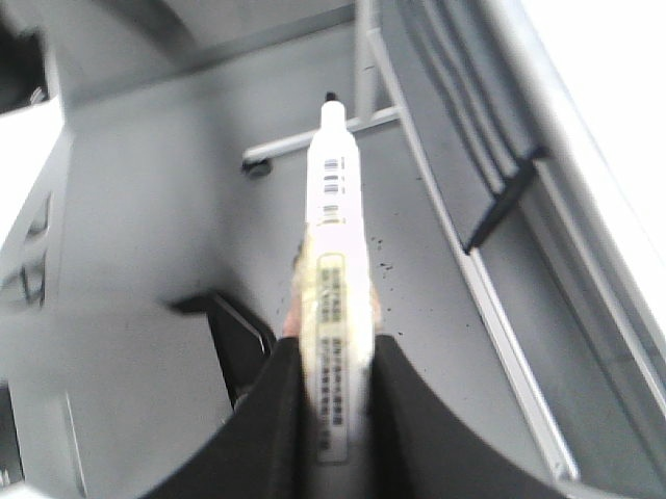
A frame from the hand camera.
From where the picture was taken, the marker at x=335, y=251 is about one hundred sixteen millimetres away.
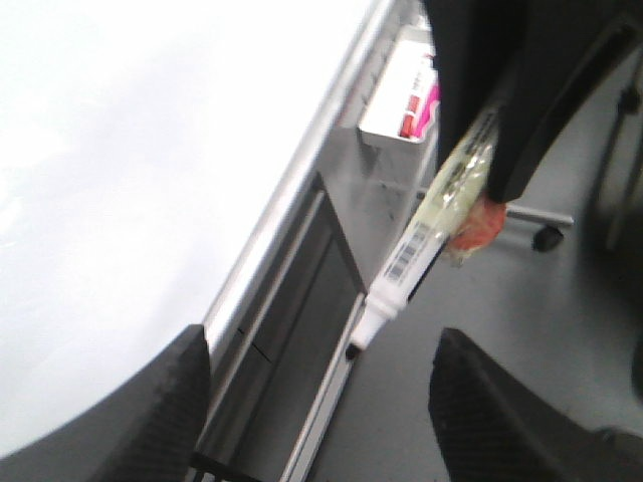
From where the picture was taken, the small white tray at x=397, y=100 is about six hundred fifty-two millimetres away.
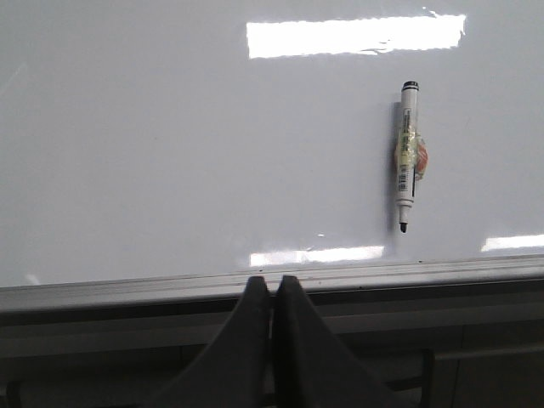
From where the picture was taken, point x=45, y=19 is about three hundred eighty millimetres away.
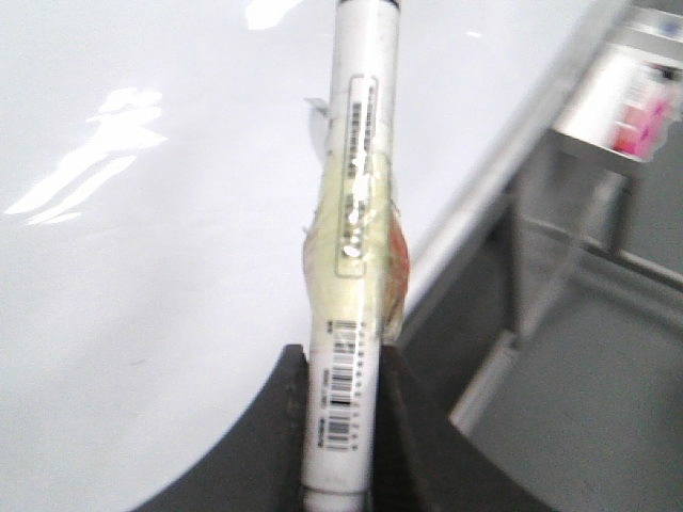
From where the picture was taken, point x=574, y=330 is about one thousand one hundred fifty-four millimetres away.
